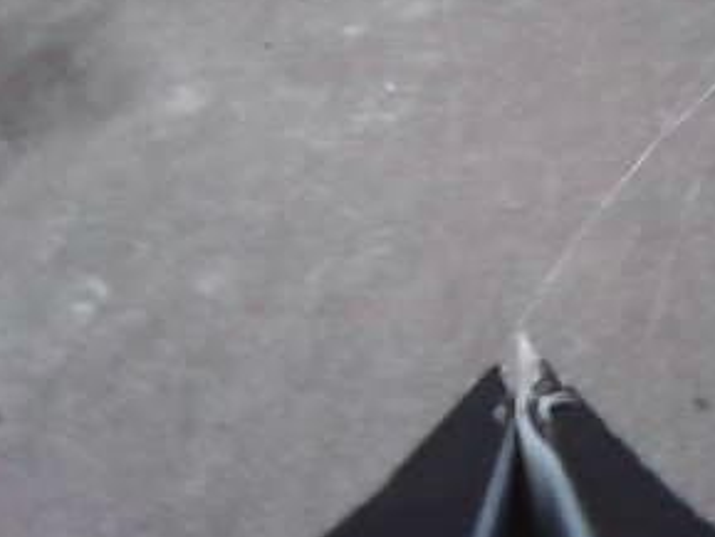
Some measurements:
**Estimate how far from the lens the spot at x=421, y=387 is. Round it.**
Looks like 32 cm.

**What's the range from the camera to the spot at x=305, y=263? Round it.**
Maybe 38 cm.

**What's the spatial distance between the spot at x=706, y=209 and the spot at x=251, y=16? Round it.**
roughly 27 cm

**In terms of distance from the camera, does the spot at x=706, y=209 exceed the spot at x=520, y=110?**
no

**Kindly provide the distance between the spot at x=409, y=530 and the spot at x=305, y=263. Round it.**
I get 29 cm.

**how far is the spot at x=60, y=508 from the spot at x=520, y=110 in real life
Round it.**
I get 23 cm.

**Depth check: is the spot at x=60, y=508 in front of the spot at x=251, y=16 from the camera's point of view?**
yes

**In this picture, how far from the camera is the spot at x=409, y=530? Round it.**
I'd estimate 9 cm.

